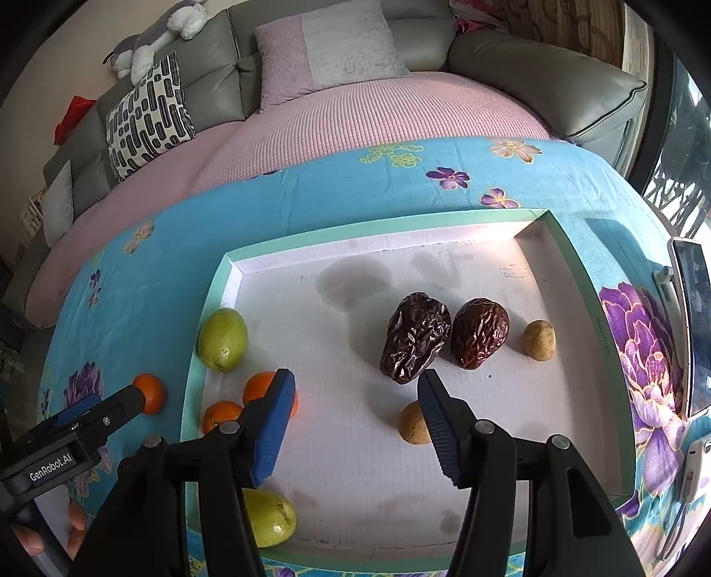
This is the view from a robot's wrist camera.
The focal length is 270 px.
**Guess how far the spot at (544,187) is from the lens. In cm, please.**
Looks like 23.0 centimeters.

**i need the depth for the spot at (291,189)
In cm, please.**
It's roughly 30.4 centimeters from the lens.

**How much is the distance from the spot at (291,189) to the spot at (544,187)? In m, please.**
Approximately 0.300 meters.

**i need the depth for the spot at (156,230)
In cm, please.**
Roughly 34.8 centimeters from the viewpoint.

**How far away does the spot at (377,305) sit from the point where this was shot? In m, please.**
0.197 meters or so.

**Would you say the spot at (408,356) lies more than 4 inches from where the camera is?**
yes

